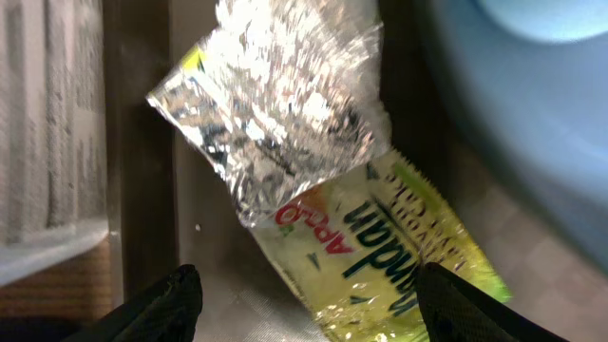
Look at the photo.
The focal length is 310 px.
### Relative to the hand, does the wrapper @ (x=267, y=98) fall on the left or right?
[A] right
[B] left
[B] left

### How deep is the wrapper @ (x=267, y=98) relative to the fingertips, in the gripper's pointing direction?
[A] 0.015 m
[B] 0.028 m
[B] 0.028 m

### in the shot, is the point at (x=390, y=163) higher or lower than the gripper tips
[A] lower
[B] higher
[B] higher

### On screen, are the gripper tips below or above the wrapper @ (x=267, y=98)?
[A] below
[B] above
[A] below

